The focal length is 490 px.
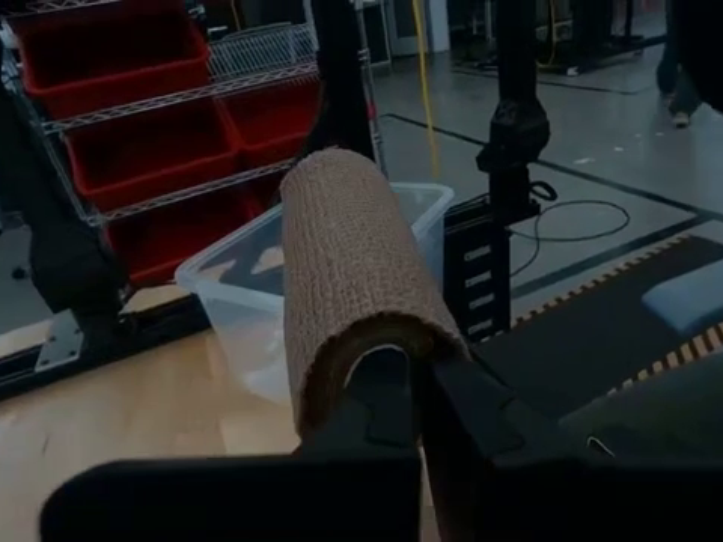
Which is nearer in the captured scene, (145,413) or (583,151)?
(145,413)

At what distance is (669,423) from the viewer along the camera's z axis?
0.53m

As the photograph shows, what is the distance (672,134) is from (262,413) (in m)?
3.64

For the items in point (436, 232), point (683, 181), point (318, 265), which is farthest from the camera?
point (683, 181)

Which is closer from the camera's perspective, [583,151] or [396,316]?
[396,316]

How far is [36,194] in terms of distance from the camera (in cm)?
51.2

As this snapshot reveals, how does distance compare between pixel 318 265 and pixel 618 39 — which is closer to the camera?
pixel 318 265

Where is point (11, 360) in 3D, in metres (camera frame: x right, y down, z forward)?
(-0.441, 0.113, 0.623)

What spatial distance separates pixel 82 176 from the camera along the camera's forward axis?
178.0cm

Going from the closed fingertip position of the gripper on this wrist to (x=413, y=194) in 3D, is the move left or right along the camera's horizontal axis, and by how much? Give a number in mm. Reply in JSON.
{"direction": "right", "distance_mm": 45}

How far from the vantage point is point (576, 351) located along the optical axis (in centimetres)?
154.5

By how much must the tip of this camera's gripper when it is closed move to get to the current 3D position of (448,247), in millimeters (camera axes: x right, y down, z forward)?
(113, -54, 603)

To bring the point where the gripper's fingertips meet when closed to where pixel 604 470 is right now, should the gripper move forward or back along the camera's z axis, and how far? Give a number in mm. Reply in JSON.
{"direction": "back", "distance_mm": 73}

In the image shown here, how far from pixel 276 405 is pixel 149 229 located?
1667 millimetres

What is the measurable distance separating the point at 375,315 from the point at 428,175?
10.690 ft

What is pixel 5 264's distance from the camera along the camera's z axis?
10.873 ft

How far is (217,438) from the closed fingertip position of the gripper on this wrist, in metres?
0.41

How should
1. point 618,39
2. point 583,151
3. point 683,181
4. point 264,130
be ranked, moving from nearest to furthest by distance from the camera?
point 264,130, point 683,181, point 583,151, point 618,39

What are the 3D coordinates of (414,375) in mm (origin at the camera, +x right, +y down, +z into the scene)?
(10, 19, 87)

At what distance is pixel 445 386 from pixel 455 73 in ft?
20.54

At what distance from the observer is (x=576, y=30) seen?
16.926 feet

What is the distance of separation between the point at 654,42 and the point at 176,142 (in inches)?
221.48

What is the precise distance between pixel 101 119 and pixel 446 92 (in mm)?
4119

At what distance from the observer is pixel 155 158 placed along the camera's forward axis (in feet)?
6.18

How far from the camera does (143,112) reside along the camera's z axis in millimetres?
1789

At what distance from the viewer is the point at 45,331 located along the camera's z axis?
2.307 ft

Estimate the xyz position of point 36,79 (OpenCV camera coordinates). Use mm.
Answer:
(-1070, -633, 1635)
